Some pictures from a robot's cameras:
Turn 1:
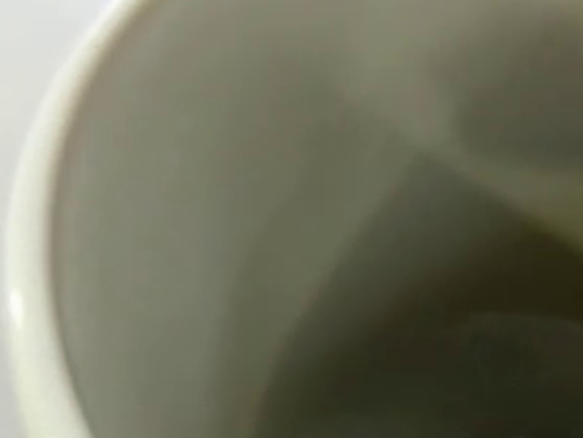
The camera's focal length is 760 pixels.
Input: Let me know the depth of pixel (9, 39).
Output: 32.7 centimeters.
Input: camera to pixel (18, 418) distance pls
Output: 20.8 centimeters.
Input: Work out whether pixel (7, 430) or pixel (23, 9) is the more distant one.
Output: Pixel (23, 9).
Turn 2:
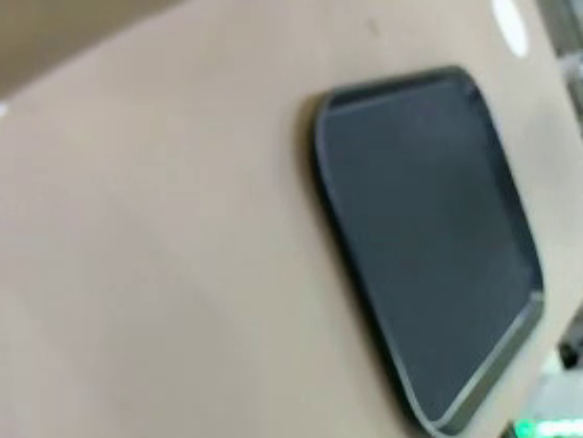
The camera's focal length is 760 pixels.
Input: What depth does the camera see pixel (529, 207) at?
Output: 82.4 centimeters.
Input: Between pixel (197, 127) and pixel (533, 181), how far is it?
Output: 54.4 centimeters.
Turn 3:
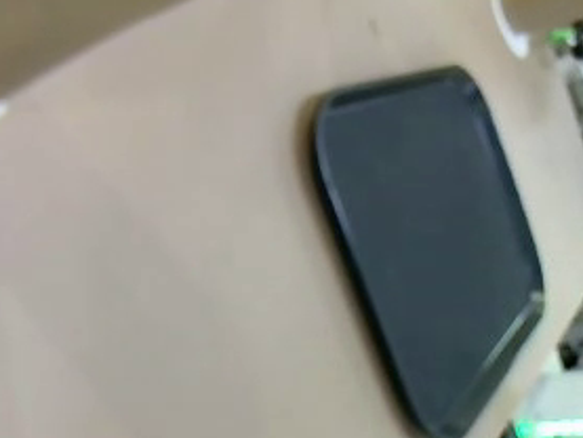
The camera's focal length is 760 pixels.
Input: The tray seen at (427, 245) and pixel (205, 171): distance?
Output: 24.0 centimeters.
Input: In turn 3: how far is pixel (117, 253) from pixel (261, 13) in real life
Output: 22.1 centimeters.
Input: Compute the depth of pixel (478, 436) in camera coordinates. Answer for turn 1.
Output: 15.6 centimeters.
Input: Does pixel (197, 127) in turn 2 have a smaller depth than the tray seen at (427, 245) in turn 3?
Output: Yes.
